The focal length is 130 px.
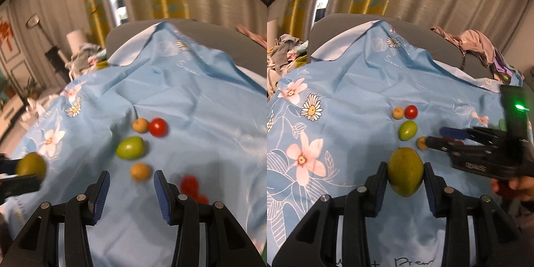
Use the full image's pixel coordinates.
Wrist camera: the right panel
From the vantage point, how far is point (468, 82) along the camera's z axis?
577mm

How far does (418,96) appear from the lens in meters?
0.315

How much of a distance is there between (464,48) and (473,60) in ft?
0.339

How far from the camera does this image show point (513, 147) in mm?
95

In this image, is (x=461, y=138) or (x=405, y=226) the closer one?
(x=405, y=226)

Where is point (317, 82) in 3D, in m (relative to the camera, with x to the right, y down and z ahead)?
(-0.210, -0.127, 0.248)

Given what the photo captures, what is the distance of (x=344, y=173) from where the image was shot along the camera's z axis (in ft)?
0.579

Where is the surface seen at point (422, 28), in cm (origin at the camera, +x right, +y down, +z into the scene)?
(9.7, -51.4, 44.8)

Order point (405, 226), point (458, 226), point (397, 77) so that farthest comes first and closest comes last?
point (397, 77) > point (405, 226) > point (458, 226)

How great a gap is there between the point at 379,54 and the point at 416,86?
206 millimetres

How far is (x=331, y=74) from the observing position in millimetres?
289

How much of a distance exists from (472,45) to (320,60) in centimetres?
74.4

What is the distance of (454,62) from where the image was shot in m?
0.536

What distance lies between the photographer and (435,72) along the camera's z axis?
53.6 centimetres

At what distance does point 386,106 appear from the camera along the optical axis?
0.251 metres

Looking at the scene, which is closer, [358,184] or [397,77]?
[358,184]

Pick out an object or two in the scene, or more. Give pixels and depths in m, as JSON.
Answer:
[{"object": "yellow-green mango", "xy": [405, 171], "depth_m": 0.097}]

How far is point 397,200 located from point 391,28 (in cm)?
54.2
